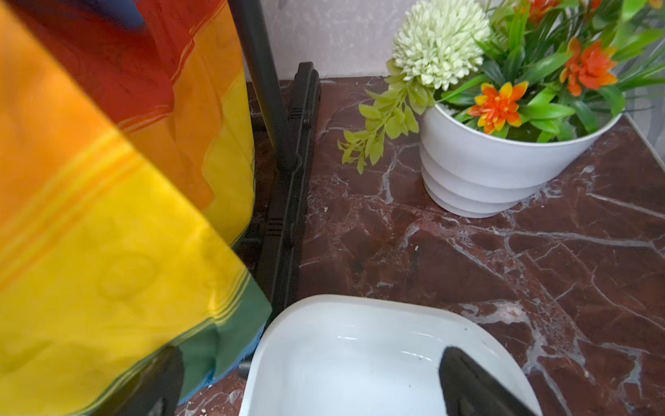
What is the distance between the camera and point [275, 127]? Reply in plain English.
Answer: In this image, the depth of point [275, 127] is roughly 25.1 centimeters.
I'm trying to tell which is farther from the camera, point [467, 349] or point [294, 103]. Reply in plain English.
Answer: Between point [294, 103] and point [467, 349], the one that lies farther from the camera is point [294, 103].
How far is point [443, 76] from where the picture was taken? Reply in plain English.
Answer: Judging by eye, point [443, 76] is 19.6 centimeters from the camera.
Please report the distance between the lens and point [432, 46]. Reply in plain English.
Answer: The distance from the camera to point [432, 46] is 19.2 centimeters.
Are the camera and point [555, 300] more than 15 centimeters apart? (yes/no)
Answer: yes
